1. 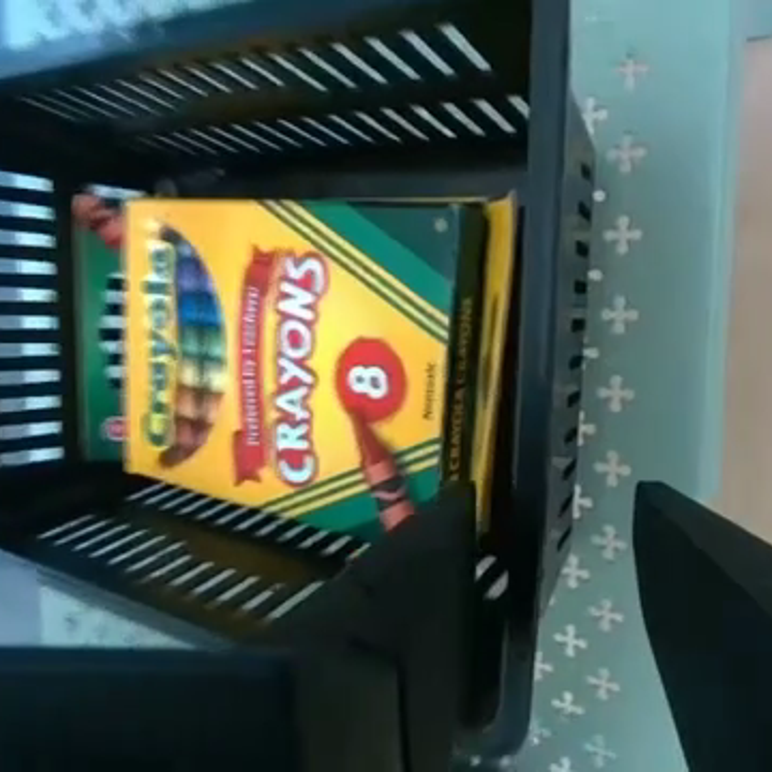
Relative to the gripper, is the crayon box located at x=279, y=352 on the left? Yes.
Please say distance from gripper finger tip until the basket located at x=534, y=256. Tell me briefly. Estimated at 4.1cm.
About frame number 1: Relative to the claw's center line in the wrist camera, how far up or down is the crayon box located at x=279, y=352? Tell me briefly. It's 1.1cm up.
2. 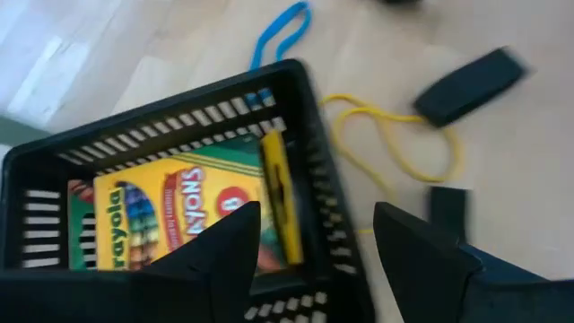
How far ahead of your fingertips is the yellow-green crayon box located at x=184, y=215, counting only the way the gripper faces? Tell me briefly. 3.5cm more.
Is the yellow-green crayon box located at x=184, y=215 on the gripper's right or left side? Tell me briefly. The yellow-green crayon box located at x=184, y=215? left.
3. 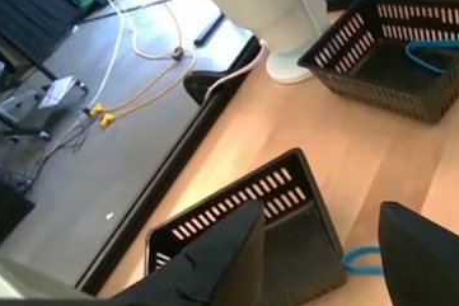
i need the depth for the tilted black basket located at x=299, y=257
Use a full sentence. The camera is 33.0cm from the tilted black basket located at x=299, y=257.
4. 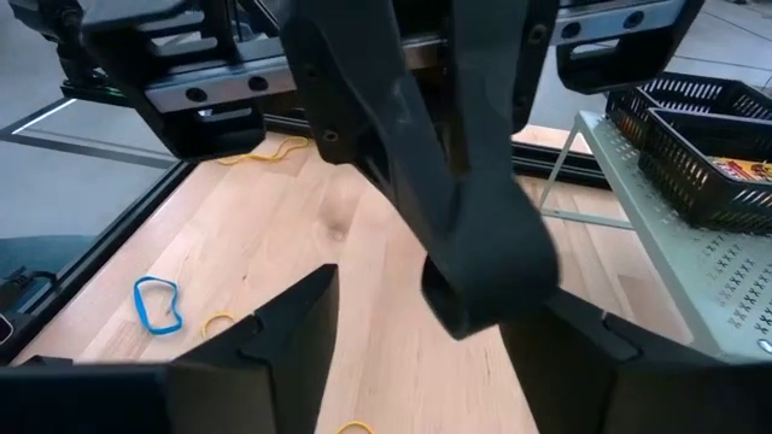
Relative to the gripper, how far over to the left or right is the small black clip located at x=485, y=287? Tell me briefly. Should be 0.8cm right.
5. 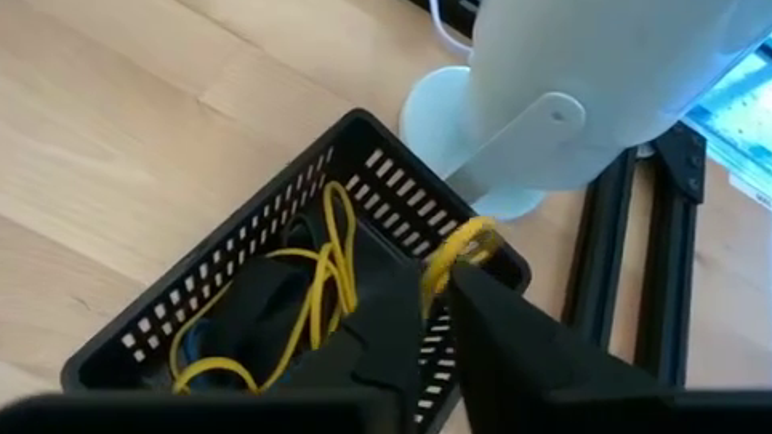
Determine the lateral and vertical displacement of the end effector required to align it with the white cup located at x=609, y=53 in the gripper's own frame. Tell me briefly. Just 6.4cm right and 3.9cm up.
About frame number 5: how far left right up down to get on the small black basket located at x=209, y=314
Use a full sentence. Move 8.6cm left and 6.6cm down to align with the small black basket located at x=209, y=314.
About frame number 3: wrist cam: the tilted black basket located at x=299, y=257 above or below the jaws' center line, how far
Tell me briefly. That's 13.9cm down, gripper frame.
